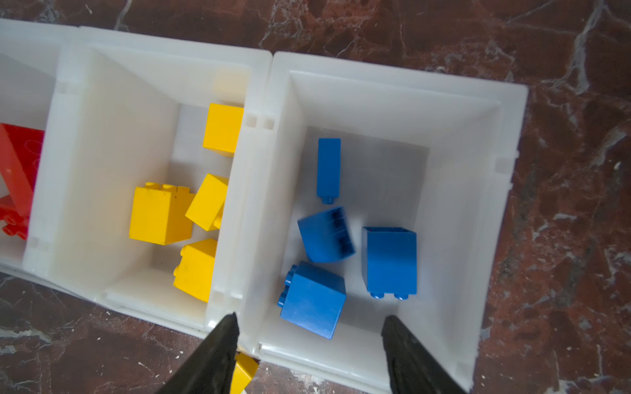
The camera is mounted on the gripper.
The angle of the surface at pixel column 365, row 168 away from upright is 89°.
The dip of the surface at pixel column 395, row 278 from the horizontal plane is 1°.
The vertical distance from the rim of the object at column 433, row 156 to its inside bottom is 77 mm.
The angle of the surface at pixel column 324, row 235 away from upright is 51°.
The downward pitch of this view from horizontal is 84°.
